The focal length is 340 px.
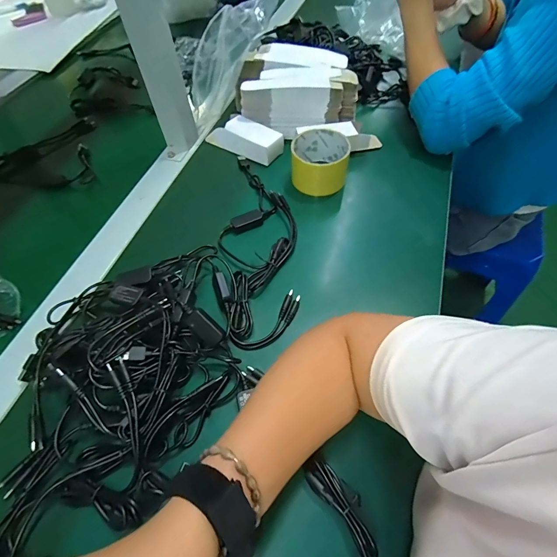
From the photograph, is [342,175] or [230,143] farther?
[230,143]

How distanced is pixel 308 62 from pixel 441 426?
1.914 ft

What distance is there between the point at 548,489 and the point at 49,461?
1.222 feet

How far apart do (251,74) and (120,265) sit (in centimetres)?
37.2

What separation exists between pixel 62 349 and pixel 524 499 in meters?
0.384

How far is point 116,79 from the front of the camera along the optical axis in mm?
739

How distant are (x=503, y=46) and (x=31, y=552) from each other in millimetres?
723

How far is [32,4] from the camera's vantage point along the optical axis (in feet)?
3.145

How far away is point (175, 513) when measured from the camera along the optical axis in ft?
0.586

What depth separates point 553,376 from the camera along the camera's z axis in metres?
0.153

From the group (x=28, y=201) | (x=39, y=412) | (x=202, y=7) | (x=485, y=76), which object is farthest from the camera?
(x=202, y=7)

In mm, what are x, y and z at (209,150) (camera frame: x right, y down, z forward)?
(-115, -214, 570)

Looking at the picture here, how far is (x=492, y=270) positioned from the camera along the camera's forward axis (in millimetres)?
808

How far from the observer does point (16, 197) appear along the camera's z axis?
2.160 ft

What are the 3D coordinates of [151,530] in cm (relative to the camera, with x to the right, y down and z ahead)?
(-6.3, 12.4, 16.7)

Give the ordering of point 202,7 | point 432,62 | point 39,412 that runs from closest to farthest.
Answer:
point 39,412 → point 432,62 → point 202,7

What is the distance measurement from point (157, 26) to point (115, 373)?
1.418 feet

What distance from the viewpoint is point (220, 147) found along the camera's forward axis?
0.572 meters

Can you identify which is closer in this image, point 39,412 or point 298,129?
point 39,412

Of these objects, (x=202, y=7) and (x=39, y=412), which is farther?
(x=202, y=7)

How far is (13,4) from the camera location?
95.9 centimetres

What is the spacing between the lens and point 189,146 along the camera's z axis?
0.559 metres

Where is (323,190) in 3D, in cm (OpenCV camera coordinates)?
(6.5, -12.6, 48.7)
